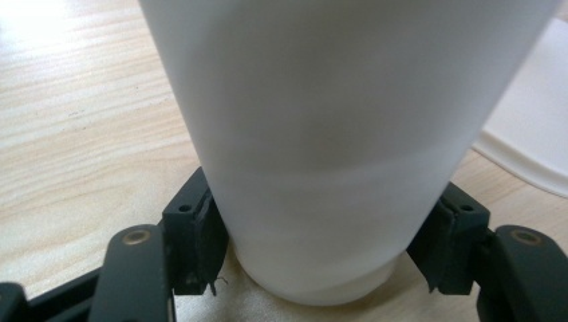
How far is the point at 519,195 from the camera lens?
113 mm

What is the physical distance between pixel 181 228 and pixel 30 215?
0.085 meters

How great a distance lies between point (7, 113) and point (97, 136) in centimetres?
5.0

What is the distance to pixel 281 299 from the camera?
0.081 m

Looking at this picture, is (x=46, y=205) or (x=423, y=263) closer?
(x=423, y=263)

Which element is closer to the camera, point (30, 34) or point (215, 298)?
point (215, 298)

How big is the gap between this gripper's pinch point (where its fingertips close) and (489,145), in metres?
0.077

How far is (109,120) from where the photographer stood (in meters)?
0.137

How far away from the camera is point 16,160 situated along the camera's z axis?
125mm

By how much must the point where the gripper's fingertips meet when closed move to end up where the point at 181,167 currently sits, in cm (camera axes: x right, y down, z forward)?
(-5.3, -0.5, 1.0)

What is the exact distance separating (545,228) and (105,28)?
23.8cm

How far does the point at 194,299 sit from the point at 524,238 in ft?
0.297

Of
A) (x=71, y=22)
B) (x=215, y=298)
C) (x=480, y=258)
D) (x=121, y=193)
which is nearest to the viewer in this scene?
(x=480, y=258)

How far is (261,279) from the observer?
0.088m

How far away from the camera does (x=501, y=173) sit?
117mm

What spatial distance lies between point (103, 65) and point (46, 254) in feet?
0.333

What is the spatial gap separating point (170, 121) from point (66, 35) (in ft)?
0.317

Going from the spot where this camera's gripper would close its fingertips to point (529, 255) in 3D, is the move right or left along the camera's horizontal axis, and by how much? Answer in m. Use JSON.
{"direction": "right", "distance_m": 0.039}

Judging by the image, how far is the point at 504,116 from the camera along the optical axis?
0.411ft

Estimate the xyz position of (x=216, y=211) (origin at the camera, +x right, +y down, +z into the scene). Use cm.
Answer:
(-1.8, 1.3, 7.8)

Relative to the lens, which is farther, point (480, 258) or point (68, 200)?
point (68, 200)

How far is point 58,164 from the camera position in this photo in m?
0.123

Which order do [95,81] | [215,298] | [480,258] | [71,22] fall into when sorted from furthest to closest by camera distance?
[71,22], [95,81], [215,298], [480,258]

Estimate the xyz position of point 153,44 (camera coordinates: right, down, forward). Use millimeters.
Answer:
(-75, -66, 165)

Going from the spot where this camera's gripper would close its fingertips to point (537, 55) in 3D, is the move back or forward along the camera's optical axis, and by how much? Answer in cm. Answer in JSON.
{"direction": "forward", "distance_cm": 3.3}

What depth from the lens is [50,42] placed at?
0.165 meters

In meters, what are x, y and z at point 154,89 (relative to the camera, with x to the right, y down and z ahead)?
(-0.066, -0.037, 0.148)
